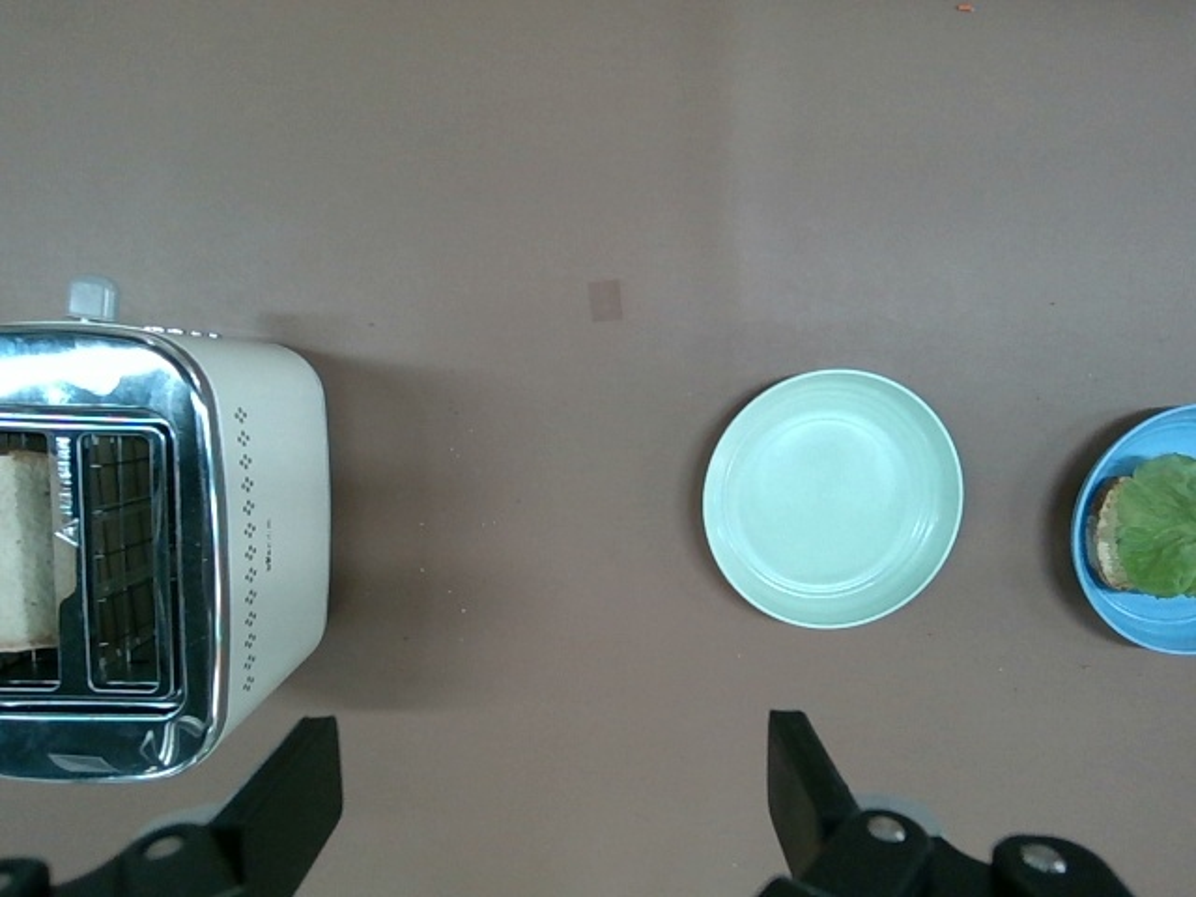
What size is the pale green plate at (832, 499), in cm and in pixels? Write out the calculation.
Real size ~ 19.8 cm
Opposite edges: (703, 498), (961, 498)
Size in pixels = 961 - 703 = 258 px
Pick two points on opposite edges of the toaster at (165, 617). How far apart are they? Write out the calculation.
Real size ~ 24.3 cm
Opposite edges: (165, 329), (165, 774)
Size in pixels = 774 - 329 = 445 px
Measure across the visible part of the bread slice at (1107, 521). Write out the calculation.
Real size ~ 8.4 cm
Opposite edges: (1106, 481), (1111, 588)
Size in pixels = sqrt((1111 - 1106)**2 + (588 - 481)**2) = 107 px
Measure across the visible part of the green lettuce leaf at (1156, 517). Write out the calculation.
Real size ~ 10.4 cm
Opposite edges: (1156, 458), (1156, 595)
Size in pixels = 595 - 458 = 137 px
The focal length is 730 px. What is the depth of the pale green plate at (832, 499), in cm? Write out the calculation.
Distance = focal length * real size / size in pixels = 730 * 19.8 / 258 = 56.0 cm
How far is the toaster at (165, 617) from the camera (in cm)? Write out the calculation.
Distance = focal length * real size / size in pixels = 730 * 24.3 / 445 = 39.9 cm
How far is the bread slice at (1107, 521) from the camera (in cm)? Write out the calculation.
Distance = focal length * real size / size in pixels = 730 * 8.4 / 107 = 57.3 cm
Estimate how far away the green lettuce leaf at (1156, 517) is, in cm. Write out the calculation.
Distance = focal length * real size / size in pixels = 730 * 10.4 / 137 = 55.4 cm
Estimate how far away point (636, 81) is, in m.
0.533
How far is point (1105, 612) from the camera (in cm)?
56.3
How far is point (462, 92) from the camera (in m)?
0.531
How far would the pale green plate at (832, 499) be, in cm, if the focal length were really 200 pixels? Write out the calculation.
Distance = focal length * real size / size in pixels = 200 * 19.8 / 258 = 15.3 cm
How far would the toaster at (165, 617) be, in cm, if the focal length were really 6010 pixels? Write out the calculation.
Distance = focal length * real size / size in pixels = 6010 * 24.3 / 445 = 328.2 cm
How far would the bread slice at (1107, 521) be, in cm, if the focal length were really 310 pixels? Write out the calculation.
Distance = focal length * real size / size in pixels = 310 * 8.4 / 107 = 24.3 cm
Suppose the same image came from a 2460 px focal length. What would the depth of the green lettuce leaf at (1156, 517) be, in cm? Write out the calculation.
Distance = focal length * real size / size in pixels = 2460 * 10.4 / 137 = 186.7 cm
